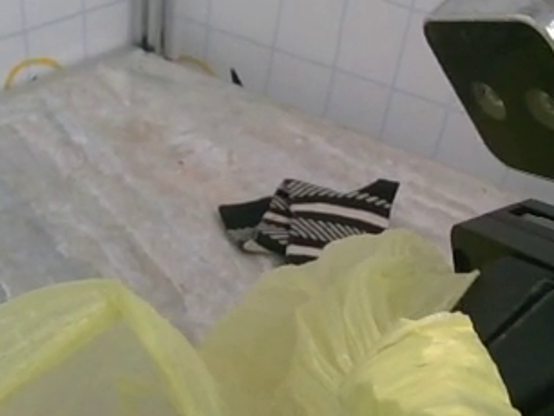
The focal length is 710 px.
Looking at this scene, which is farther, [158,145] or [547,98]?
[158,145]

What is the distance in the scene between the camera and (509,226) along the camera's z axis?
6.70 inches

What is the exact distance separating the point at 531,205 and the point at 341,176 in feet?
1.49

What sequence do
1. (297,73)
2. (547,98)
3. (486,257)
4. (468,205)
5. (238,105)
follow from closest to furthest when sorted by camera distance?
(547,98) → (486,257) → (468,205) → (238,105) → (297,73)

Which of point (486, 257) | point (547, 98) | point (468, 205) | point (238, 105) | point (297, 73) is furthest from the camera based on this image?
point (297, 73)

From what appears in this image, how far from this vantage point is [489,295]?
151 millimetres

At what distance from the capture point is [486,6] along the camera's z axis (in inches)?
5.03

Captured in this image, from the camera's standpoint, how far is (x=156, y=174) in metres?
0.60

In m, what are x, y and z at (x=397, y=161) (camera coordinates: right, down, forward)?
(0.116, -0.044, 0.672)

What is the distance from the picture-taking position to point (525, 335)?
0.14m

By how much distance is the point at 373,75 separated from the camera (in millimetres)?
765

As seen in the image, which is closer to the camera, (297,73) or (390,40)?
(390,40)

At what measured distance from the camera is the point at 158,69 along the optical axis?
77.4 centimetres

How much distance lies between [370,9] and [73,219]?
1.246 feet

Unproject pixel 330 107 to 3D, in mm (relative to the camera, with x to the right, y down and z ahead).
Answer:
(62, -113, 810)

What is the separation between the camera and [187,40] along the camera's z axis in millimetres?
869

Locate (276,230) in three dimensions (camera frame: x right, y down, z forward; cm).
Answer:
(0.1, 1.7, 52.9)

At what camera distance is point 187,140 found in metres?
0.66

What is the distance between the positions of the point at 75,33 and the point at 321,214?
0.39 meters

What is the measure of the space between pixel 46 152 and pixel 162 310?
0.689 feet

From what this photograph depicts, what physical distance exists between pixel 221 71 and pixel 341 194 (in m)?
0.35

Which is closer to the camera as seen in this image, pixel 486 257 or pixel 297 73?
pixel 486 257

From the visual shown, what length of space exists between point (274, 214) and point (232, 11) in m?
0.36
